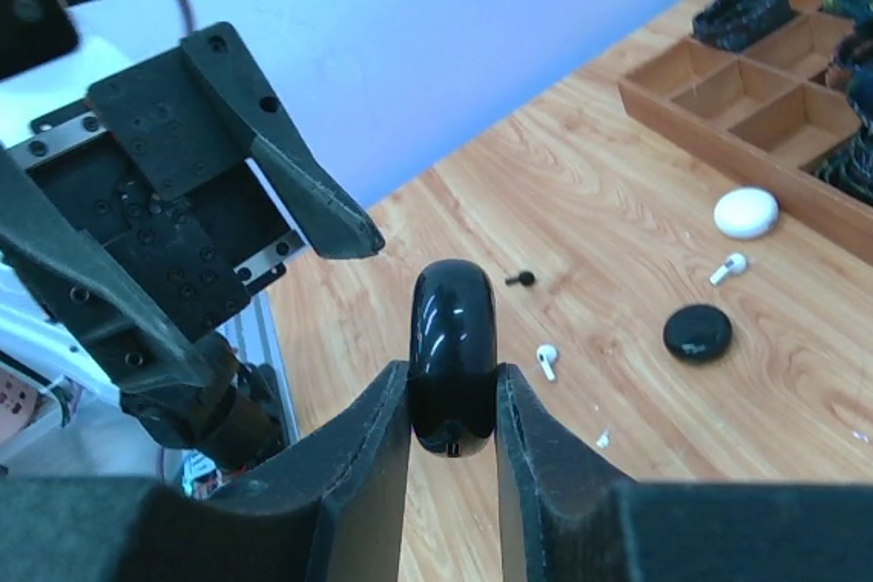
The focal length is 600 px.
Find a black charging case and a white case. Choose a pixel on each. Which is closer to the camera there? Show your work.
Black charging case: pixel (453, 347), depth ≈ 13.1 cm
White case: pixel (746, 212), depth ≈ 48.8 cm
Compare the depths: 13.1 < 48.8
Closer to the camera: black charging case
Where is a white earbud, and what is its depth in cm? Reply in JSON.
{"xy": [546, 361], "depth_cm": 48.6}
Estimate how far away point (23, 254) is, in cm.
20.5
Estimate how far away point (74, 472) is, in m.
0.674
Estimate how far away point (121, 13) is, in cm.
60.2
